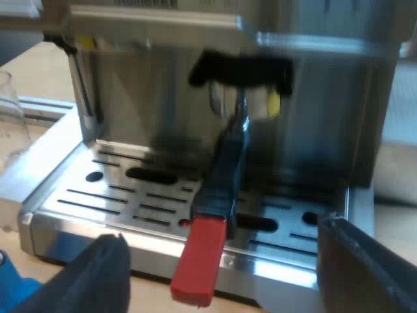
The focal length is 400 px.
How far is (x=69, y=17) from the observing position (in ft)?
0.80

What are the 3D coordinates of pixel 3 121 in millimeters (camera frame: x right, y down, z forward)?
(-247, -50, 469)

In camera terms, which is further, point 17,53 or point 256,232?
point 17,53

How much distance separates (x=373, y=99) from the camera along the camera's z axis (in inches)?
13.46

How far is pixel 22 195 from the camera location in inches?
15.76

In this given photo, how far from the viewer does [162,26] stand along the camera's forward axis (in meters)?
0.23

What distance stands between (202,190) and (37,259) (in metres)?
0.25

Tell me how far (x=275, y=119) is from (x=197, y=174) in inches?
3.86

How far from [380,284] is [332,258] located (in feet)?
0.08

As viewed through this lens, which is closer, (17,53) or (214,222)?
(214,222)

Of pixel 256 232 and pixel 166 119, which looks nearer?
pixel 256 232

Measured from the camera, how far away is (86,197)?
38.7 centimetres

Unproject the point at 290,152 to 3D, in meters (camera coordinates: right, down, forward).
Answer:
(0.075, -0.011, 0.396)

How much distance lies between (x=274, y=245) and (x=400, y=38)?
0.20 m

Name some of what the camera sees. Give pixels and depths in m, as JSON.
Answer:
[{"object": "espresso machine", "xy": [163, 39], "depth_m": 0.236}, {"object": "drip tray", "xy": [98, 189], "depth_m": 0.396}, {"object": "holder", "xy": [228, 153], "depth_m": 0.267}]

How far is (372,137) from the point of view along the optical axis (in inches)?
14.27

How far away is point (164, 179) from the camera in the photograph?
408 mm

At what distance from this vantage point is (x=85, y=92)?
41.7 cm
